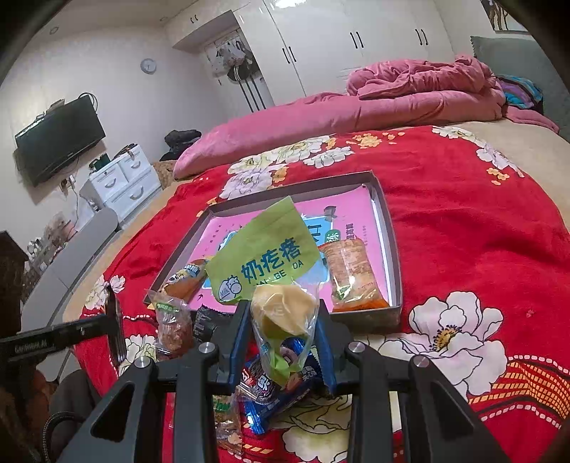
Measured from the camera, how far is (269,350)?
0.10 meters

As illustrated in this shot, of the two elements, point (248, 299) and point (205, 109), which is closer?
point (248, 299)

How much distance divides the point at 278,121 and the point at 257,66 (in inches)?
111.08

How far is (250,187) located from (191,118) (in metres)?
2.64

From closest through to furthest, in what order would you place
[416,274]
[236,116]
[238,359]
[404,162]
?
[238,359] < [416,274] < [404,162] < [236,116]

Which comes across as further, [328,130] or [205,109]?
[205,109]

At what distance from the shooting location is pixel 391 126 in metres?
0.53

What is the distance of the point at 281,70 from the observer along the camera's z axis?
192.8 centimetres

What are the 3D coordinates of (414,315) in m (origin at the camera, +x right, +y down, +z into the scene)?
(0.108, 0.054, 0.150)

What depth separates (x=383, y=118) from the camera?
52.0 centimetres

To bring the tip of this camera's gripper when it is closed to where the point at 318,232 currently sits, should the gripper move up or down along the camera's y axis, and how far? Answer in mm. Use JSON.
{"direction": "up", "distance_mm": 58}

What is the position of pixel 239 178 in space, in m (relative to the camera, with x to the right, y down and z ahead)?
(-0.105, -0.170, 0.501)

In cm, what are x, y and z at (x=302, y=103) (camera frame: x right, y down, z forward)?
(8.7, -63.4, 79.5)

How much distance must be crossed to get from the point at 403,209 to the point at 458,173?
0.13 meters

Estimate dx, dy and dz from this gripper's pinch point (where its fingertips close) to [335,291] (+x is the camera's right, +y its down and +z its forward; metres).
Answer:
(0.043, -0.002, 0.046)

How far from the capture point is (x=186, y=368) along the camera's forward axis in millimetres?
63

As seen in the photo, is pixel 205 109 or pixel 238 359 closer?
pixel 238 359

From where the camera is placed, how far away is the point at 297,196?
346mm

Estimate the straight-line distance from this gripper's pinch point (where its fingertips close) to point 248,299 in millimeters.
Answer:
23

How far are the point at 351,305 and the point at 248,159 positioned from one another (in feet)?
1.85

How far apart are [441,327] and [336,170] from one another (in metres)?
0.31

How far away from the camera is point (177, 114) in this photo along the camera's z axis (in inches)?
81.32

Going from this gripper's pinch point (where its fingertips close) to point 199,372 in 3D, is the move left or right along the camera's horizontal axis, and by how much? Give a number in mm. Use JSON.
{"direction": "left", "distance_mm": 29}

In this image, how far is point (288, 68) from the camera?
1887mm

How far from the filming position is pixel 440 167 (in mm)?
264

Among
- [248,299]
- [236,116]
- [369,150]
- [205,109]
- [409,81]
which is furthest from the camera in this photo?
[236,116]

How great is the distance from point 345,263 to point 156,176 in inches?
72.06
